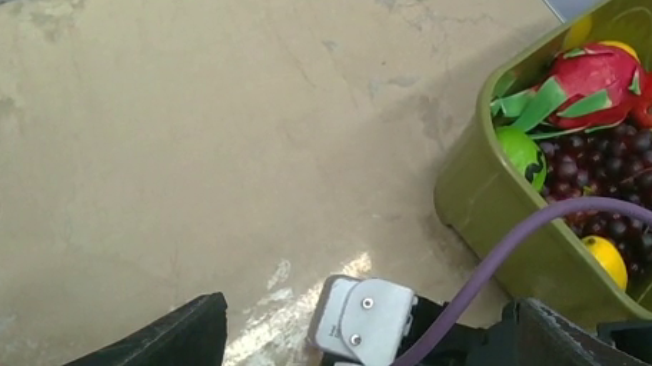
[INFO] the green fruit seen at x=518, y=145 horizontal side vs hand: right
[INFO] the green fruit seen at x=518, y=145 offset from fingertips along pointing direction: 302 mm
